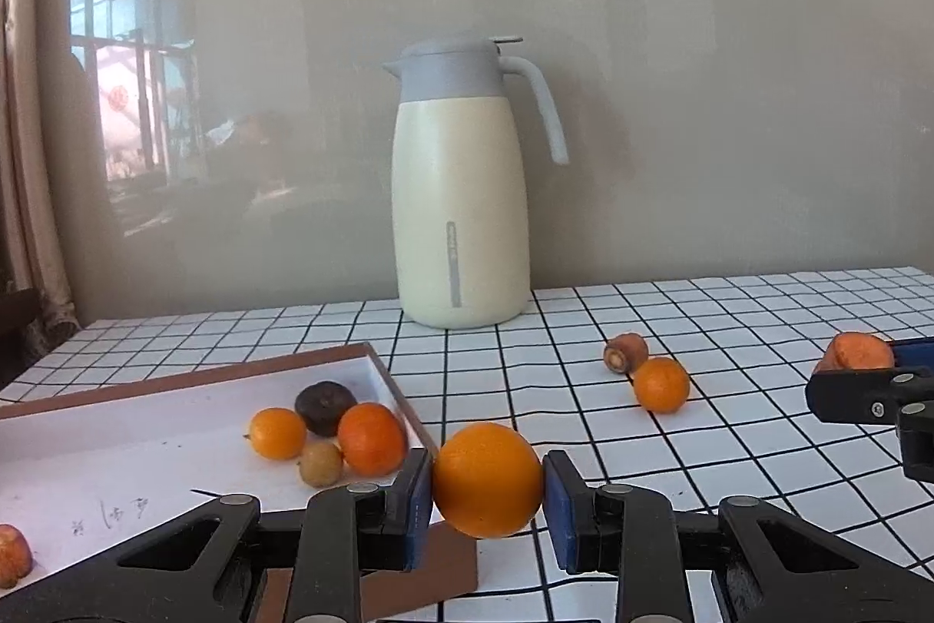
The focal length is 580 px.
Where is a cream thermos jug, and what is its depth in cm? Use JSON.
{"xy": [461, 195], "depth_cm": 50.5}
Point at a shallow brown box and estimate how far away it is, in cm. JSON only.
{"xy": [67, 402], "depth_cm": 32.9}
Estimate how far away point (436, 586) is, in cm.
23.2
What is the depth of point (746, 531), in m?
0.083
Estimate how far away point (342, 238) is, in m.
0.656
